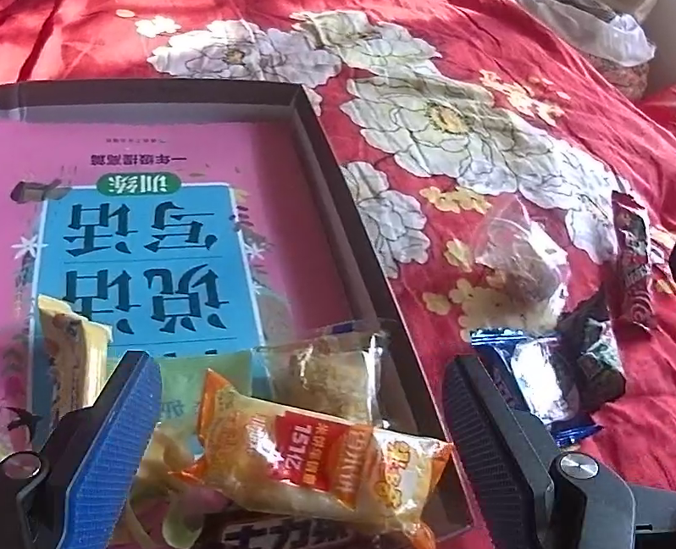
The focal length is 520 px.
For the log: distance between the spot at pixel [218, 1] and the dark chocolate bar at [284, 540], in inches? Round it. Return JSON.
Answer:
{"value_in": 20}
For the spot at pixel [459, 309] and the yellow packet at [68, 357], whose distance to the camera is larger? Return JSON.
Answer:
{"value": "spot at pixel [459, 309]"}
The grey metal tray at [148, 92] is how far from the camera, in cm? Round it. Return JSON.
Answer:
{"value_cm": 32}
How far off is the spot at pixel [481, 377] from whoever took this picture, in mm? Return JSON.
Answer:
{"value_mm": 107}
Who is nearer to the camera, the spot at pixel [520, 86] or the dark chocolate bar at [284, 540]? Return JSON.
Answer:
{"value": "dark chocolate bar at [284, 540]"}
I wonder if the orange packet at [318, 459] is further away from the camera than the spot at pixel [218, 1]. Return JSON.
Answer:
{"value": false}
